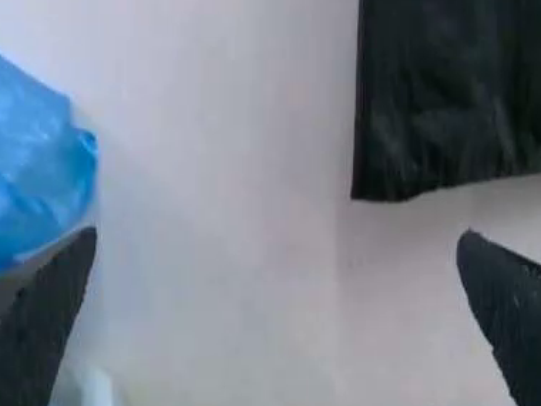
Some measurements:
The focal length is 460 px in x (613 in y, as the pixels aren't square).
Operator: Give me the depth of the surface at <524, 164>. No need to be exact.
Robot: Approximately 45cm
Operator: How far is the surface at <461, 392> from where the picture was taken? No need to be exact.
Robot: Approximately 59cm
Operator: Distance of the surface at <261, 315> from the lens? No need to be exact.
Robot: Approximately 54cm
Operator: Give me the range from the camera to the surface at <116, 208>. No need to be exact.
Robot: Approximately 49cm
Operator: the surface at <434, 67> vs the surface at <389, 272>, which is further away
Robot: The surface at <389, 272>
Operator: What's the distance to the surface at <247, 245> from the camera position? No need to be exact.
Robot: Approximately 52cm
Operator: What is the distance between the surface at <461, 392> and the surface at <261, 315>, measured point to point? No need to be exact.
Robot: Approximately 27cm
